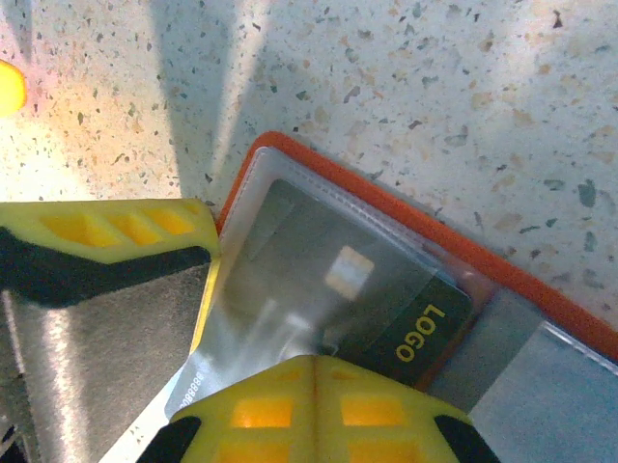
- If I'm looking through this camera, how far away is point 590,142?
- 3 inches
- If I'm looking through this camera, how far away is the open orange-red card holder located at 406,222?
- 3 inches
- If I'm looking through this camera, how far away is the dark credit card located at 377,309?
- 4 inches
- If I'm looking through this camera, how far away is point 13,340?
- 2 inches
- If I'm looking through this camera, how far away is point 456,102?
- 3 inches
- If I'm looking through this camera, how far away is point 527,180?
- 3 inches
